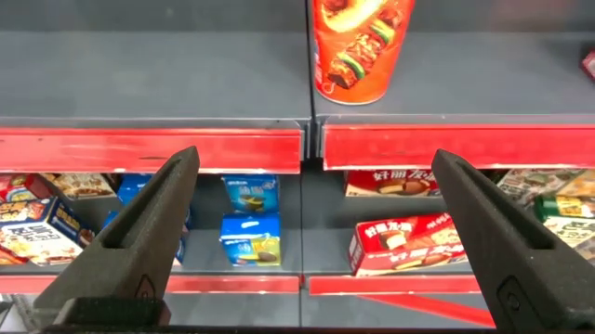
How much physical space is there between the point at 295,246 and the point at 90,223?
1.314 feet

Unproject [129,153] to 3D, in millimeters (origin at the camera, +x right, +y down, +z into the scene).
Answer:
(-136, -10, 246)

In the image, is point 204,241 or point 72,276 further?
point 204,241

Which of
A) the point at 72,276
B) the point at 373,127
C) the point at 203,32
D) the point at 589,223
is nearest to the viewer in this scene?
the point at 72,276

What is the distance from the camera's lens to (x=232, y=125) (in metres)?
0.242

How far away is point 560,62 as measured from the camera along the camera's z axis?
0.901ft

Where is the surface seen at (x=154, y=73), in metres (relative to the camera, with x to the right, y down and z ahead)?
(-0.130, -0.085, 0.277)

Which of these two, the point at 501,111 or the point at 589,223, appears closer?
the point at 501,111

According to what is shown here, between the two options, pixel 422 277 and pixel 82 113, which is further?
pixel 422 277

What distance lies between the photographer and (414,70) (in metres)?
0.271

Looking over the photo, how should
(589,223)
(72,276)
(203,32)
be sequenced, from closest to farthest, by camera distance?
(72,276) < (203,32) < (589,223)

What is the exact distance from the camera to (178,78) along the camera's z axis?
271 millimetres

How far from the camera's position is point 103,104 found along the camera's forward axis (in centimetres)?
25.2

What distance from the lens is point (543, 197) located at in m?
0.483

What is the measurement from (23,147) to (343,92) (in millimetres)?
260

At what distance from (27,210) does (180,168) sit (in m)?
0.517

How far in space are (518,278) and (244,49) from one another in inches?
11.17

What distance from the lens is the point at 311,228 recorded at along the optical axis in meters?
0.615

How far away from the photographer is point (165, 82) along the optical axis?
0.269 m

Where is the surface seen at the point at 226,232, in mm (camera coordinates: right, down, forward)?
(-111, 106, 479)

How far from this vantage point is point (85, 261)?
6.9 cm

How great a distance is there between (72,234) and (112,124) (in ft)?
1.227

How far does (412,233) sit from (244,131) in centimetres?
35.9
